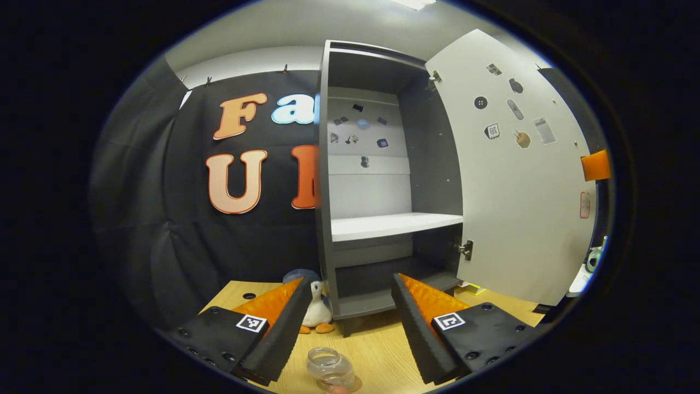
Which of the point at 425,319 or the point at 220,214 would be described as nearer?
the point at 425,319

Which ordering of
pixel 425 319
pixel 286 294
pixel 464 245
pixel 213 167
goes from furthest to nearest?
pixel 213 167 → pixel 464 245 → pixel 286 294 → pixel 425 319

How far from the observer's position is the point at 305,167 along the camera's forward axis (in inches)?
27.24

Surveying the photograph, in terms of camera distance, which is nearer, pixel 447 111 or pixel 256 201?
pixel 447 111

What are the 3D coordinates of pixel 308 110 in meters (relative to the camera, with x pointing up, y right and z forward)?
(0.508, -0.201, 0.758)

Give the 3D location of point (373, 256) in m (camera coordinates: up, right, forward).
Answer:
(-0.226, 0.087, 0.583)

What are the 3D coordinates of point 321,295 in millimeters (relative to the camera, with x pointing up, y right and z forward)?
(-276, -70, 383)

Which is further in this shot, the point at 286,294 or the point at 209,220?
the point at 209,220

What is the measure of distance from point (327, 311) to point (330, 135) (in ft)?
2.076

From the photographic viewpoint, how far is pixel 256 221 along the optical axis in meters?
0.658

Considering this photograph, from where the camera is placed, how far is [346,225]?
15.94 inches

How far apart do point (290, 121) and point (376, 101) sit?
41.2 cm

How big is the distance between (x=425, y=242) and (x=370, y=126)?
1.716 ft

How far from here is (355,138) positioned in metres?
0.605

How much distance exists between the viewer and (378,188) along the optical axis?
2.002ft

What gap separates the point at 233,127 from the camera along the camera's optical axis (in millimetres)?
647

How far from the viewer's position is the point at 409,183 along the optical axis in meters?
0.640

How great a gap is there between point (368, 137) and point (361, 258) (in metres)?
0.503

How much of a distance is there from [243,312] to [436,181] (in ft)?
1.824

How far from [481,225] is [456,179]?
0.158m

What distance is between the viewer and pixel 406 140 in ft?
2.103

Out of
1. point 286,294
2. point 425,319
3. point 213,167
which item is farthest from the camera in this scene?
point 213,167

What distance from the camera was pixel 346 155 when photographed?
1.923 ft
